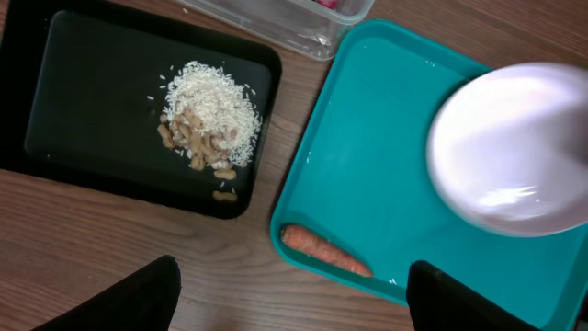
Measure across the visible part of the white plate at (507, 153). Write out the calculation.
Actual size ≈ 19.8 cm
Opposite edges: (507, 67), (507, 233)
Apparent size = 233 - 67 = 166 px
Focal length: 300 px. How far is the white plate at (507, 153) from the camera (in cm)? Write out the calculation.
Depth = focal length × actual size / apparent size = 300 × 19.8 / 166 = 35.8 cm
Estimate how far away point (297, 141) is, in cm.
35.6
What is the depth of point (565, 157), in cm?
36.1
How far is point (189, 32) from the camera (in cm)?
32.6
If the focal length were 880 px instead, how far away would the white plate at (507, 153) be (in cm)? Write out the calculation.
Depth = focal length × actual size / apparent size = 880 × 19.8 / 166 = 105.0 cm
